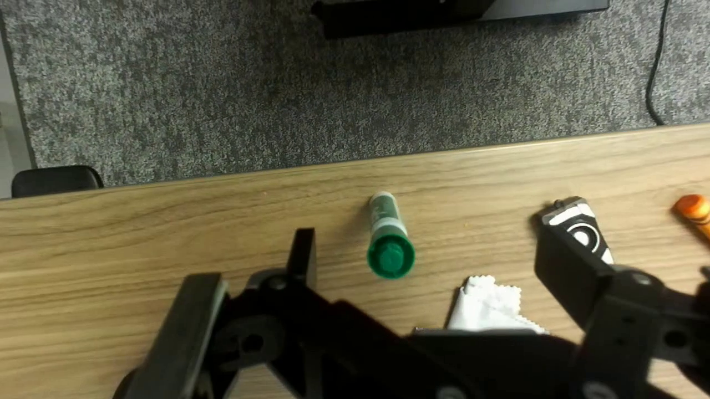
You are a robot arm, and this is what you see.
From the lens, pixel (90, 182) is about 30.7 cm away.
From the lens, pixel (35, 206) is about 27.8 cm away.
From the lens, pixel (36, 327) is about 29.1 cm away.
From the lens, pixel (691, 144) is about 25.0 cm away.
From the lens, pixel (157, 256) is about 28.0 cm away.
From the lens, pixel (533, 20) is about 91.5 cm away.
